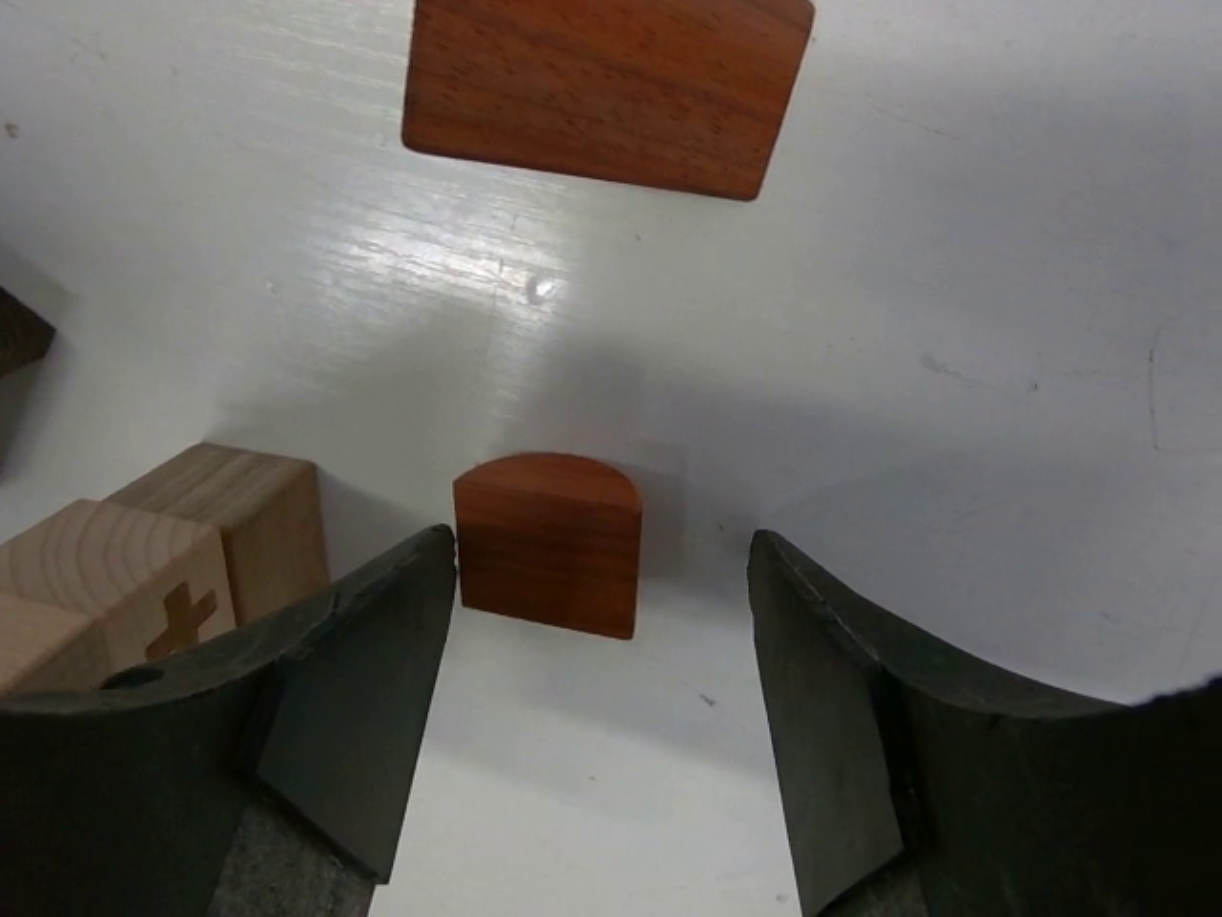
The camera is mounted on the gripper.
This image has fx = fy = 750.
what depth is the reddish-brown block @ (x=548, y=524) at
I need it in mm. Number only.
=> 138
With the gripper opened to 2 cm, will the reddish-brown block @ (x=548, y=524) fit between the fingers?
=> No.
